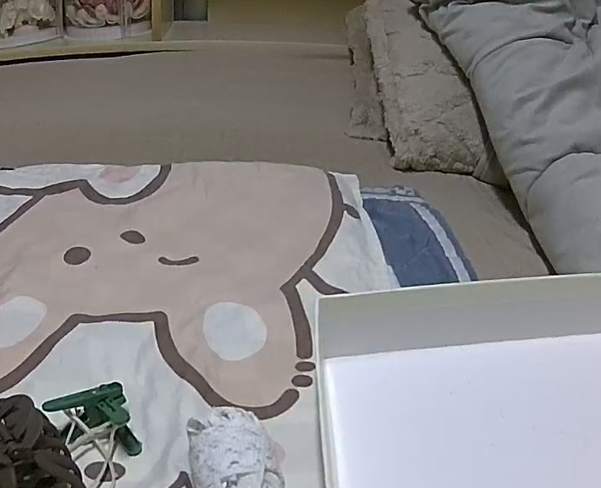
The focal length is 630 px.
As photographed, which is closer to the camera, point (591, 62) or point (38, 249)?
point (38, 249)

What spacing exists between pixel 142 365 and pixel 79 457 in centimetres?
8.5

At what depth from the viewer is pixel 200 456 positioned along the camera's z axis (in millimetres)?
316

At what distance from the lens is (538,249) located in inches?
25.86

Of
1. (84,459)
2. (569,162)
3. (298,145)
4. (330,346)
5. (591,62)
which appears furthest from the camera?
(298,145)

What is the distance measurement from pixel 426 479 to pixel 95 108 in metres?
0.729

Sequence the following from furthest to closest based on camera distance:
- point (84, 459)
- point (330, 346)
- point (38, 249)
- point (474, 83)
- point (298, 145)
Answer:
point (298, 145) > point (474, 83) > point (38, 249) > point (330, 346) > point (84, 459)

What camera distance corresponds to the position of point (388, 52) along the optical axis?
2.889 feet

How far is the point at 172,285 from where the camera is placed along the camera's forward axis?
1.625ft

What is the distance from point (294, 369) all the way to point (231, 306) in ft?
0.264

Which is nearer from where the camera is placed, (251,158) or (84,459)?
(84,459)

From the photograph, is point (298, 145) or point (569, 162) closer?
point (569, 162)

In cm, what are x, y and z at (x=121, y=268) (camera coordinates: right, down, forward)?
(-14.7, 1.8, 50.7)

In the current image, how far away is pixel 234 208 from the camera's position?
595 millimetres

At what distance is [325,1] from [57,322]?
1.101 m

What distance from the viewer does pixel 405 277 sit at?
0.523m

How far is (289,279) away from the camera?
0.506m

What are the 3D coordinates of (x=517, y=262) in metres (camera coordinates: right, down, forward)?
(0.221, 0.012, 0.618)

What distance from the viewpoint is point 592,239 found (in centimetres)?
53.8

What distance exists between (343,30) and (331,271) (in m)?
0.916

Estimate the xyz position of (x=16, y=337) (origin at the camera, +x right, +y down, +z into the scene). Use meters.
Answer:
(-0.205, 0.062, 0.420)

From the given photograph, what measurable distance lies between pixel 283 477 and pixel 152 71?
85.2cm

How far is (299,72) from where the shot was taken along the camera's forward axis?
1.054 metres
